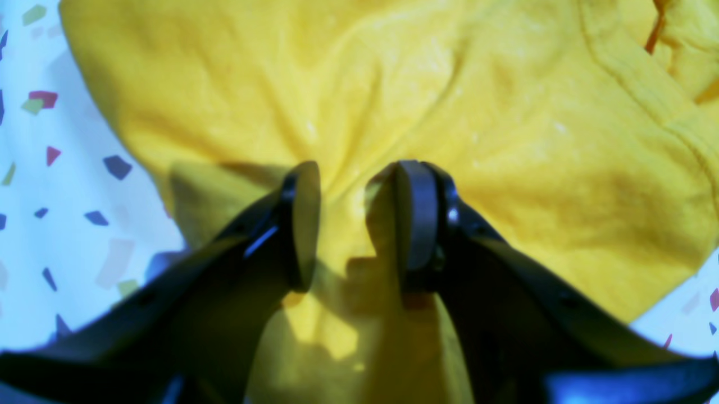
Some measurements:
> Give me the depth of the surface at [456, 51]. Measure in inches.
4.9 inches.
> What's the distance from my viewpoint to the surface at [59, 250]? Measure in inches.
4.0 inches.
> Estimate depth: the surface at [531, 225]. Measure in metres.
0.123 metres.
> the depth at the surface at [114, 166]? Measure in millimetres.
108 millimetres.
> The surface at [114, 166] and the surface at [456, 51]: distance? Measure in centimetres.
13.6 centimetres.
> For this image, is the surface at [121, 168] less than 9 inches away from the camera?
Yes.
